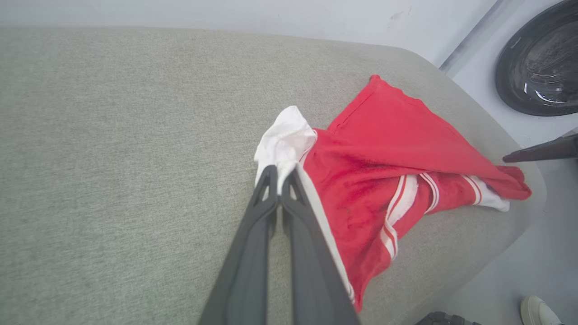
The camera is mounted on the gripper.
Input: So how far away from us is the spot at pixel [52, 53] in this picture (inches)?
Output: 10.4 in.
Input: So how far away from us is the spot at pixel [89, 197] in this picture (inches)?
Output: 6.9 in.
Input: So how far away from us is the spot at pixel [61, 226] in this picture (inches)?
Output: 6.3 in.
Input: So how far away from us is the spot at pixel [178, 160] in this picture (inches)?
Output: 8.4 in.
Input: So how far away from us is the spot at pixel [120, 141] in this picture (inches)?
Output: 8.2 in.
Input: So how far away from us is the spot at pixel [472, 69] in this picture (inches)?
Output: 43.1 in.
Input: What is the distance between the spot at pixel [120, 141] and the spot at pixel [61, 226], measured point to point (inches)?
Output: 3.3 in.
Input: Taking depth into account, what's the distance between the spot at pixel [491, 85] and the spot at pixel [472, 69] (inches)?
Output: 4.9 in.
